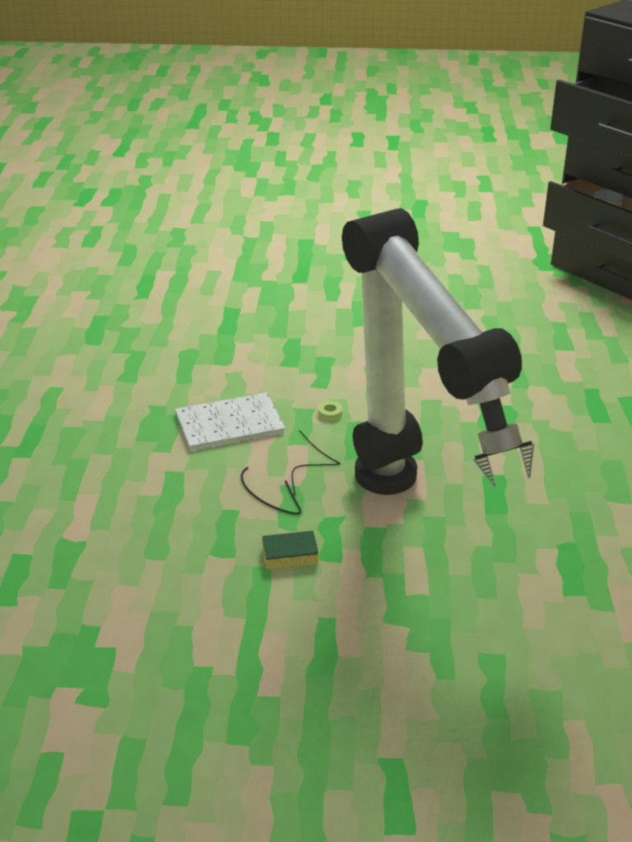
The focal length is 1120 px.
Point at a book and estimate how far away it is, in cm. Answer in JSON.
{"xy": [229, 422], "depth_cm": 272.8}
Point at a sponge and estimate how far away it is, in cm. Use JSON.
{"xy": [290, 549], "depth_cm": 232.8}
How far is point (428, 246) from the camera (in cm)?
354.7
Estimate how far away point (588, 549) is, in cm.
238.0
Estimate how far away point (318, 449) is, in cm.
266.2
